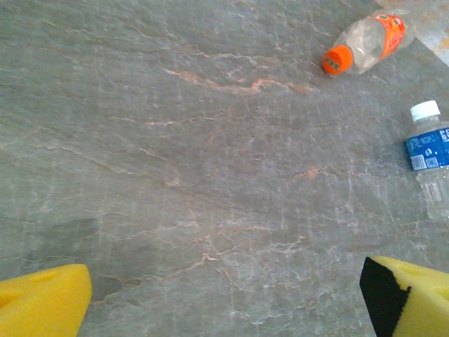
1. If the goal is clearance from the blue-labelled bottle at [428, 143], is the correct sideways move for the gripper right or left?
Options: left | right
left
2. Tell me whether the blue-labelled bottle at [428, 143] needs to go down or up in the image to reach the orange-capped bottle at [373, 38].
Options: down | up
up
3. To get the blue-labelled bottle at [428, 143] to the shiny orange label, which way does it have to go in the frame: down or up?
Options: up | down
up
